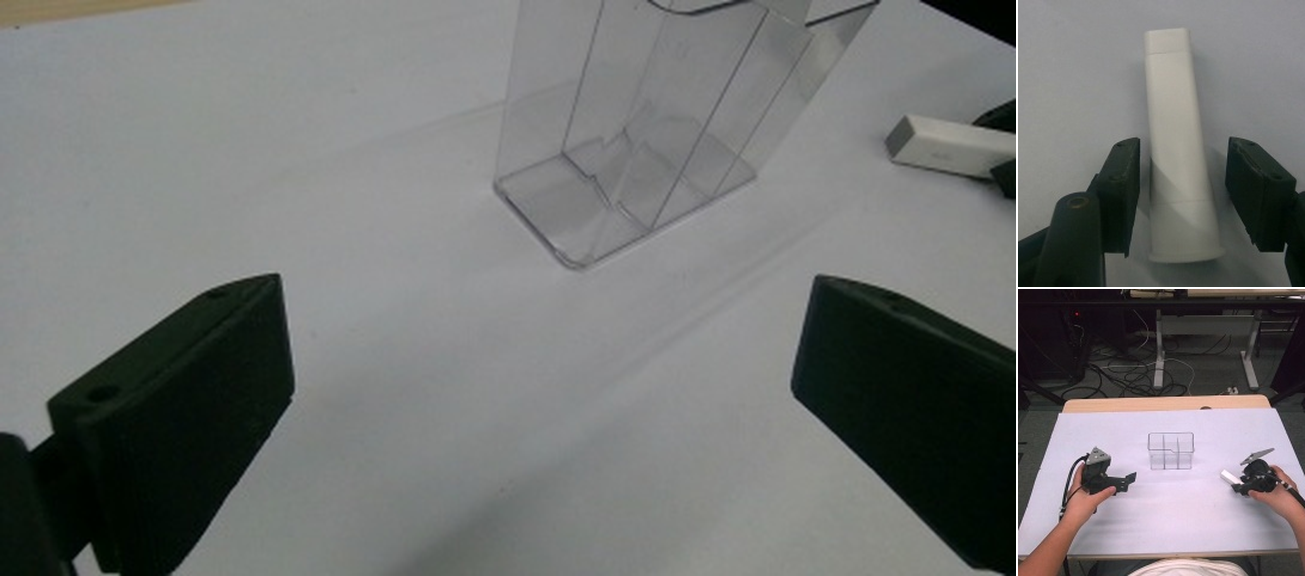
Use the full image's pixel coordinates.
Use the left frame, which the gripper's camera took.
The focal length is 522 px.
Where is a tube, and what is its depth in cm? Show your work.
Pixel: (947, 140)
Opposite edges: (947, 170), (955, 122)
Apparent span = √((955 - 947)² + (170 - 122)²) = 49 px
Physical span ≈ 2.5 cm
Distance from the camera = focal length × physical span / apparent span = 522 × 2.5 / 49 = 26.6 cm
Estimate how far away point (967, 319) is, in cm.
22.2
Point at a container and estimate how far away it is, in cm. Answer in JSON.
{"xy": [660, 120], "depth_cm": 15.7}
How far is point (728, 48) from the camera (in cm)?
15.0
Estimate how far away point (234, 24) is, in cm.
27.5
